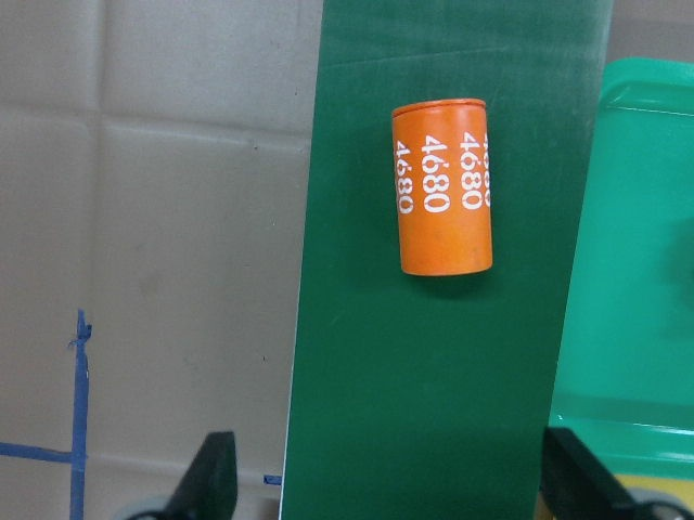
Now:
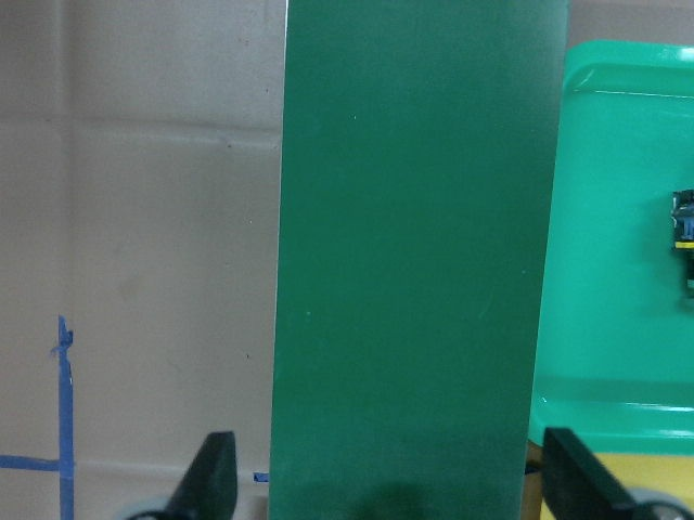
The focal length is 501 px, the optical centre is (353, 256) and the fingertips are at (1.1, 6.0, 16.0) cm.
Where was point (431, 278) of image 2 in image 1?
[455, 286]
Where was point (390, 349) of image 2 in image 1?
[410, 356]
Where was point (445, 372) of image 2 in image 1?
[463, 379]
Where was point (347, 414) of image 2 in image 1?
[363, 420]
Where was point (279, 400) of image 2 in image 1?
[296, 405]
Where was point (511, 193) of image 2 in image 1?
[540, 204]
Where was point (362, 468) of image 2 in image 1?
[374, 472]
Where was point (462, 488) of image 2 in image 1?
[473, 493]
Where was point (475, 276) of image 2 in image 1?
[499, 285]
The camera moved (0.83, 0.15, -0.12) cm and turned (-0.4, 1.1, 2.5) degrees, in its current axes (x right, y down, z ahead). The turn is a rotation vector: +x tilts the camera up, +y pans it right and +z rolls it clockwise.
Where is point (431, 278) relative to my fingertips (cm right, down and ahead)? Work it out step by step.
In image 1: (455, 286)
Lens distortion: small
With the camera's turn undone = (455, 286) rotated by (0.4, -1.1, -2.5) degrees = (446, 278)
Parallax in x = 446 - 431 = 15 px
Pixels from centre = 446 - 353 = 93 px
Depth = (focal length * move right - pixels from centre * move ahead) / parallax = (501 * 0.83 - 93 * (-0.12)) / 15 = (415.83 - (-11.16)) / 15 = 426.99 / 15 = 28.5 cm
Right of the camera = (x - centre x) * depth / focal length = (431 - 353) * 28.5 / 501 = 4.4 cm
Down from the camera = (y - centre y) * depth / focal length = (278 - 256) * 28.5 / 501 = 1.3 cm
Offset = (right, down, depth) - fingertips = (4.4, 1.3, 28.5) - (1.1, 6.0, 16.0) = (3.3, -4.7, 12.5) cm
Between the fingers? no
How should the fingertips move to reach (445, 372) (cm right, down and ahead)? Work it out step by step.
In image 1: (463, 379)
Lens distortion: small, but there's too little parallax to triangulate reliably
Depth ≈ 28.3 cm
Right of the camera = (x - centre x) * depth / focal length = (445 - 353) * 28.3 / 501 = 5.2 cm
Down from the camera = (y - centre y) * depth / focal length = (372 - 256) * 28.3 / 501 = 6.6 cm
Offset = (right, down, depth) - fingertips = (5.2, 6.6, 28.3) - (1.1, 6.0, 16.0) = (4.1, 0.6, 12.3) cm
Between the fingers? no
